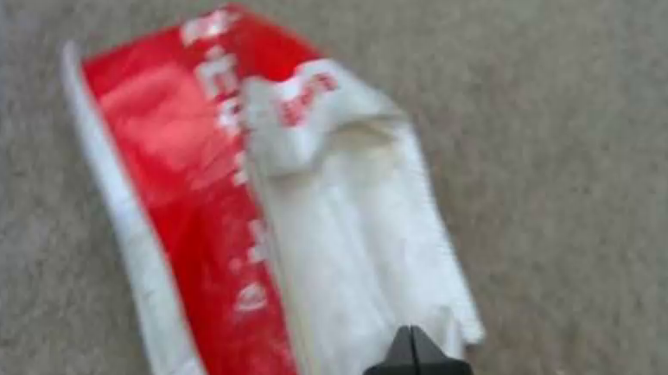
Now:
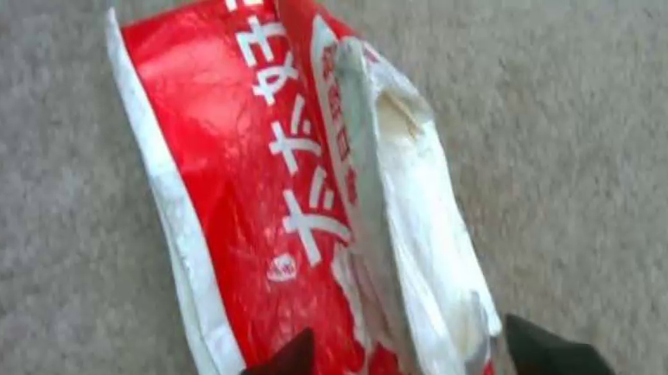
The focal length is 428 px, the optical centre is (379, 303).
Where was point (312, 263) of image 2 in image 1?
[280, 290]
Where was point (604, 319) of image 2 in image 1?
[586, 319]
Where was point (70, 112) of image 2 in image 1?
[34, 163]
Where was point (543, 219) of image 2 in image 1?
[519, 222]
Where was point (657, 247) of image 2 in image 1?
[639, 240]
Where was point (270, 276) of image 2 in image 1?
[237, 306]
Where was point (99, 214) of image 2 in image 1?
[66, 261]
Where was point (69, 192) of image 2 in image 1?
[36, 242]
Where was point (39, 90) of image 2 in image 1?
[3, 144]
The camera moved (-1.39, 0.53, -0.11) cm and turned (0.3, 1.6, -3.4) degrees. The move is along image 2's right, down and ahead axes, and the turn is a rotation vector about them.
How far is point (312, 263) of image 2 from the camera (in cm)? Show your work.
Same point in image 1: (280, 290)
Lens distortion: small, but non-square pixels can throw off triangulation
Depth by eye ≈ 13.3 cm
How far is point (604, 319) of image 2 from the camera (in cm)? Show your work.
Same point in image 1: (586, 319)
Lens distortion: small
Corrected for the turn = (586, 319) rotated by (-0.3, -1.6, 3.4) degrees = (570, 333)
Disparity in x = 570 - 604 = -34 px
Pixels from centre = 570 - 379 = 191 px
Depth = (focal length × move right - pixels from centre × move ahead) / disparity = (428 × (-1.39) - 191 × (-0.11)) / (-34) = (-594.92 - (-21.01)) / (-34) = -573.91 / (-34) = 16.9 cm
